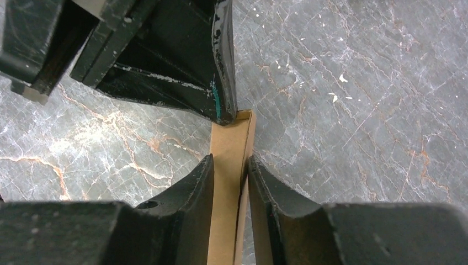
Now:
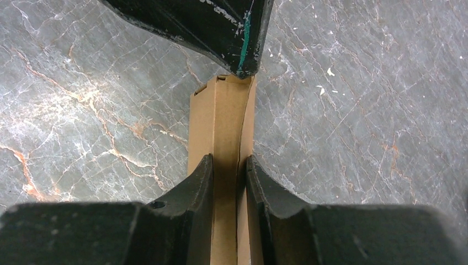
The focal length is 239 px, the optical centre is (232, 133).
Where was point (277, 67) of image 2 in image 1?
[285, 78]
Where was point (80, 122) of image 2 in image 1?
[105, 140]
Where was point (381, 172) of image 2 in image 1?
[409, 180]
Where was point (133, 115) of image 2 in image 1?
[150, 131]
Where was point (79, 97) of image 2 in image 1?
[104, 118]
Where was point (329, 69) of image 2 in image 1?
[341, 76]
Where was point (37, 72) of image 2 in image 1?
[71, 98]
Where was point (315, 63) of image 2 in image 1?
[325, 71]
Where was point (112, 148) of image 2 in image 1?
[132, 162]
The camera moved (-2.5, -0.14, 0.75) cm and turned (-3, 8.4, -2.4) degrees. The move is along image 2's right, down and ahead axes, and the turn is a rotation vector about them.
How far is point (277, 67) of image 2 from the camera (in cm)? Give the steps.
Match in image 1: (285, 78)
Lens distortion: small
With the camera's turn undone = (285, 78) rotated by (3, -8.4, 2.4) degrees = (252, 68)
Shift in x = 252 - 277 = -25 px
Pixels from centre = 252 - 232 = 20 px
Depth = (focal length * move right - pixels from centre * move ahead) / shift = (239 * (-2.5) - 20 * 0.75) / (-25) = (-597.5 - 15) / (-25) = -612.5 / (-25) = 24.5 cm
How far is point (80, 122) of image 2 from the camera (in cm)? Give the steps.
Match in image 1: (105, 140)
Lens distortion: small
With the camera's turn undone = (105, 140) rotated by (3, -8.4, 2.4) degrees = (56, 121)
Shift in x = 56 - 80 = -24 px
Pixels from centre = 56 - 232 = -176 px
Depth = (focal length * move right - pixels from centre * move ahead) / shift = (239 * (-2.5) - (-176) * 0.75) / (-24) = (-597.5 - (-132)) / (-24) = -465.5 / (-24) = 19.4 cm
